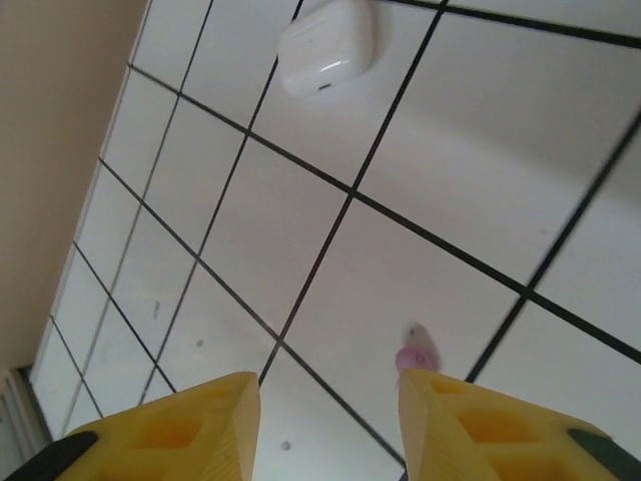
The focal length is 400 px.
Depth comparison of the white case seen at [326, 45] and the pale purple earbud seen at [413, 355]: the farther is the white case.
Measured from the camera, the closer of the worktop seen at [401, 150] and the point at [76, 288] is the worktop seen at [401, 150].
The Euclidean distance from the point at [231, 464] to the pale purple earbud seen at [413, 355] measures 5 in.
